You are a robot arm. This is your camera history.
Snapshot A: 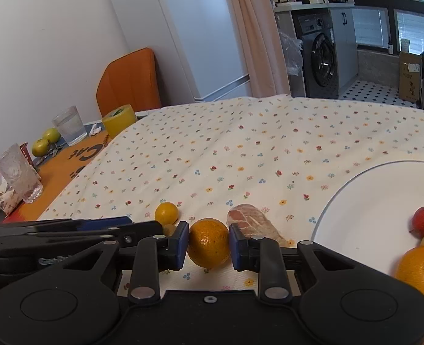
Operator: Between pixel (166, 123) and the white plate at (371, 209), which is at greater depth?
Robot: pixel (166, 123)
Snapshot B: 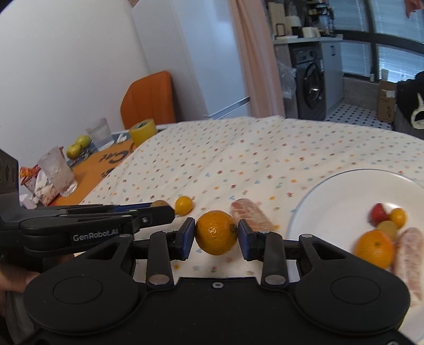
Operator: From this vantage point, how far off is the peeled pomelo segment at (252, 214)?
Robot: about 0.221 m
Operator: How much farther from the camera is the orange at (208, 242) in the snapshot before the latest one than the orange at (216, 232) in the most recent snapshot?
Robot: 0.021 m
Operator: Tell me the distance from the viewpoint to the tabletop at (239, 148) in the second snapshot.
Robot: about 0.365 m
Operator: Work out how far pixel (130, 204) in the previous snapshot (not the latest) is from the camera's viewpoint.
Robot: about 0.282 m
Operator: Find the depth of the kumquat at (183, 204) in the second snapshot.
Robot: about 0.263 m
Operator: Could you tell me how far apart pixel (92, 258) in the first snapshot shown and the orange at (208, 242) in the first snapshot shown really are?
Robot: about 0.085 m
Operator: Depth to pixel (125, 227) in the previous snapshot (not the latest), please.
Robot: about 0.150 m
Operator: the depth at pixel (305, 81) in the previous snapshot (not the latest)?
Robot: about 1.387 m
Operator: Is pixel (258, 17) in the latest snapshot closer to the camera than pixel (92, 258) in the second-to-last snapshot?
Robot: no
